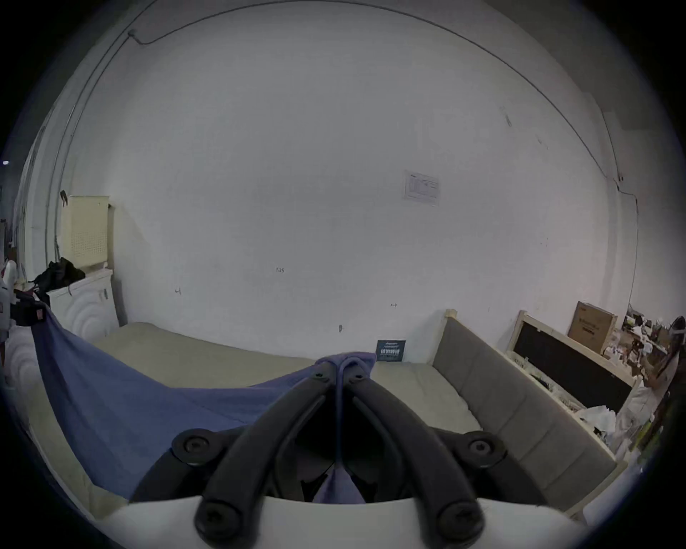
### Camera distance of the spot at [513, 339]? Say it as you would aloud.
one hundred twenty-eight centimetres

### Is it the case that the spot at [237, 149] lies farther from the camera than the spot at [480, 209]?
nope

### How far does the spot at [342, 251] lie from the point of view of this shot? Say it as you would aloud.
ninety-eight centimetres

